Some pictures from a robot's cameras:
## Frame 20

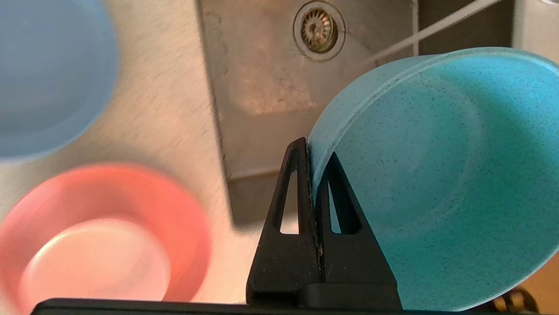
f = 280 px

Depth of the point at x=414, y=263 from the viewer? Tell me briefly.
155mm or so.
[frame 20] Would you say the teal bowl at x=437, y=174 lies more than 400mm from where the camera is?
No
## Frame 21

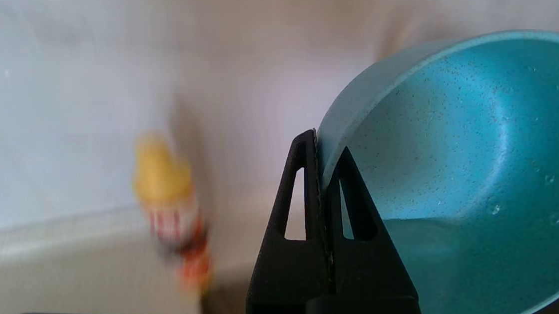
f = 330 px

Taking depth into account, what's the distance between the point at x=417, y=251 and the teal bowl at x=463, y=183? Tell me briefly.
It comes to 44mm.
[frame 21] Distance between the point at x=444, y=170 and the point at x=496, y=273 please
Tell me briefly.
Straight line: 53mm.
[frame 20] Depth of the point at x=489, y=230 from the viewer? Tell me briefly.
The point at x=489, y=230 sits about 150mm away.
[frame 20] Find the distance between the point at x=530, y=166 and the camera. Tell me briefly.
143mm or so.
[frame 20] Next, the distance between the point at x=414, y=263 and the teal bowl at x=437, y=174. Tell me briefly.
They're about 53mm apart.
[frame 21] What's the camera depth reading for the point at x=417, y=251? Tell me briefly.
Looks like 168mm.
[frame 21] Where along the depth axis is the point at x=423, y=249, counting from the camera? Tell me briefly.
Depth: 169mm.
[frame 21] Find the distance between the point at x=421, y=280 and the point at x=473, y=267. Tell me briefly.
I get 26mm.
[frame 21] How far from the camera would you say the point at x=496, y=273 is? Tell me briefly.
Its depth is about 148mm.
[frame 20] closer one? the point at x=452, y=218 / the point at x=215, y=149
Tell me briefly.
The point at x=452, y=218, it seems.
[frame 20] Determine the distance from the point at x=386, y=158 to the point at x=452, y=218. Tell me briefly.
~52mm
